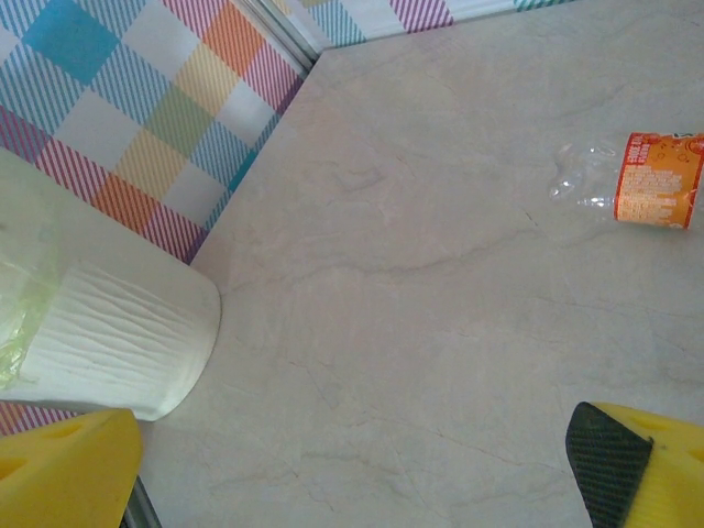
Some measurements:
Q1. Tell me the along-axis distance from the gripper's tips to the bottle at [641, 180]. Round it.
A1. 20 centimetres in the pointing direction.

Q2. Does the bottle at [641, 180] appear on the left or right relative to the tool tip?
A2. From what I can see, right.

